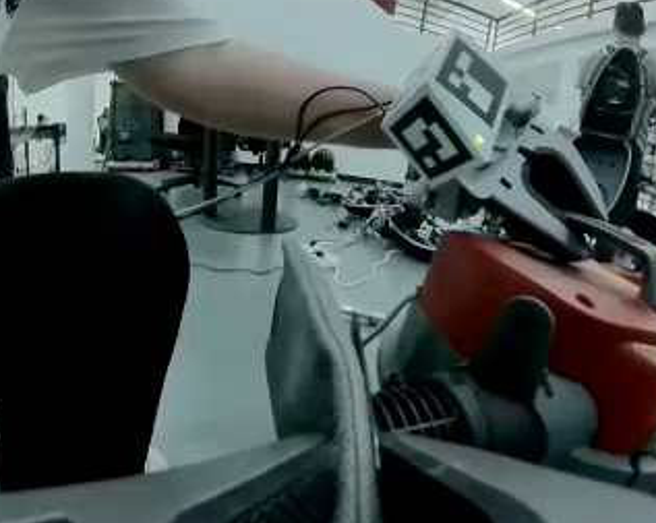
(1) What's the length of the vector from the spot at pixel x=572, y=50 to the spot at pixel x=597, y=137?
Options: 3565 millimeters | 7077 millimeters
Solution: 3565 millimeters
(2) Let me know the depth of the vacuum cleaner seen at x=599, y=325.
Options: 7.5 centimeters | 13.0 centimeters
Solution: 13.0 centimeters
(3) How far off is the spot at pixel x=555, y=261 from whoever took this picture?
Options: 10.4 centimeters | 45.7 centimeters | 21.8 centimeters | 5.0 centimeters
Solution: 21.8 centimeters
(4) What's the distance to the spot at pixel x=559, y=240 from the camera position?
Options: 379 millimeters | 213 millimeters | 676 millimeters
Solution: 213 millimeters
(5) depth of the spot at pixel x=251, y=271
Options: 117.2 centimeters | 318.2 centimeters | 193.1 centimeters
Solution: 117.2 centimeters
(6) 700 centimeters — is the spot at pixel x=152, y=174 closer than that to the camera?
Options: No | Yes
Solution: Yes
